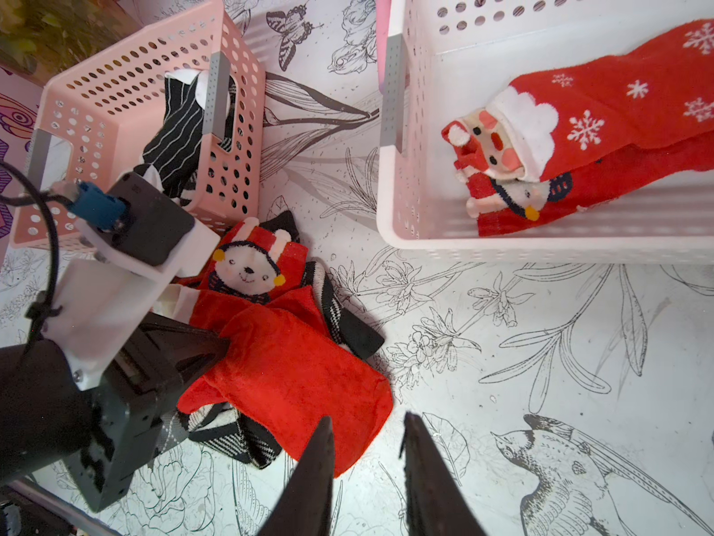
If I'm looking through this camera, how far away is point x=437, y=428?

23.2 cm, roughly.

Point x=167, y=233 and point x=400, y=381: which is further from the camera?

My answer is point x=400, y=381.

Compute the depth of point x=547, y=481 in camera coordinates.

Its depth is about 20.0 cm.

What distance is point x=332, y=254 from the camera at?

29.3 cm.

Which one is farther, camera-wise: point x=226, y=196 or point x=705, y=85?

That's point x=226, y=196.

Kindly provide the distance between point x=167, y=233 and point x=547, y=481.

Roughly 27.3 cm.

